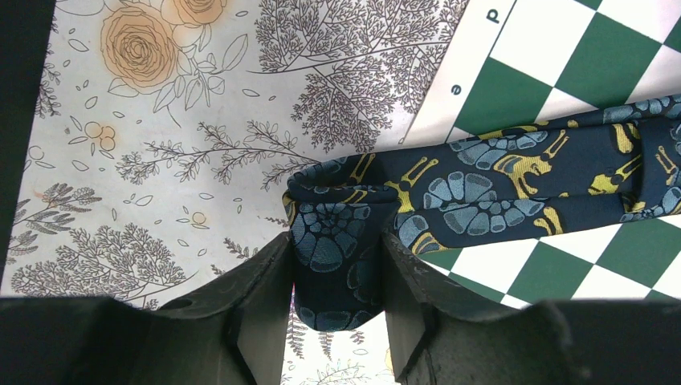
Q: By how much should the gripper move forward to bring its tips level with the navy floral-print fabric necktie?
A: Estimated 0.038 metres.
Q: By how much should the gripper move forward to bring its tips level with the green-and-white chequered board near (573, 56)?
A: Estimated 0.078 metres.
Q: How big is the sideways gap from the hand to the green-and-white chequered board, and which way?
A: It's 0.115 metres to the right.
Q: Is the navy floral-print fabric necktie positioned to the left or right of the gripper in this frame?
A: My answer: right.
